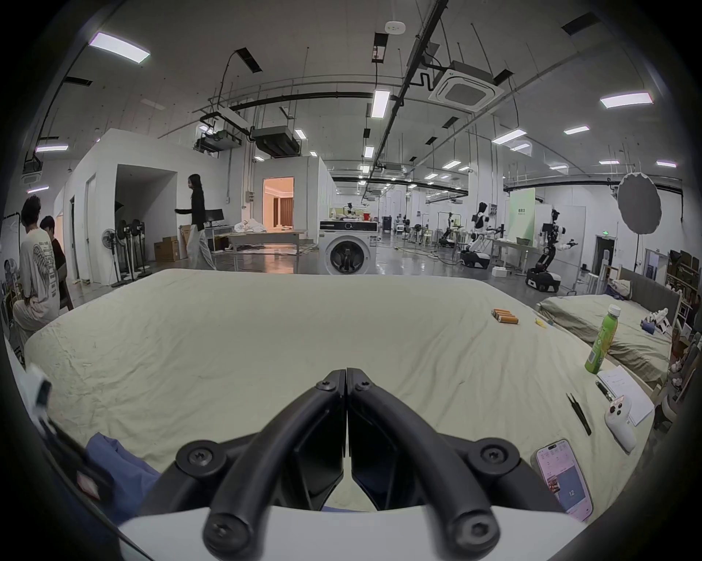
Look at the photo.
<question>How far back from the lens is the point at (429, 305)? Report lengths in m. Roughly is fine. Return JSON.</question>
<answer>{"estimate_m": 0.7}</answer>
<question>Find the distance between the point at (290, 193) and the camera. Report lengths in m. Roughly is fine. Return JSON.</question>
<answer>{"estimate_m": 6.7}</answer>
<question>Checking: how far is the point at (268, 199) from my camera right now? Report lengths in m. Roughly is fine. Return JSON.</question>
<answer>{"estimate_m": 6.8}</answer>
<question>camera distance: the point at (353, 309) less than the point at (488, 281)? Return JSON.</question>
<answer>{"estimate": true}</answer>
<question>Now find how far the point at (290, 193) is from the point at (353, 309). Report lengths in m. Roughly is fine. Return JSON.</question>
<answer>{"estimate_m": 7.2}</answer>
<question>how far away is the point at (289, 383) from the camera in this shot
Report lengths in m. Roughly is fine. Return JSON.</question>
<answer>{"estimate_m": 0.3}</answer>
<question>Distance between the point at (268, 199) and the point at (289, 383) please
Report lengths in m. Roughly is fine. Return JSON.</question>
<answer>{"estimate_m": 7.7}</answer>
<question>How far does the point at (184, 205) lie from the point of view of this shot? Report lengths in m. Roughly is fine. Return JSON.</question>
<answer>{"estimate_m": 4.1}</answer>
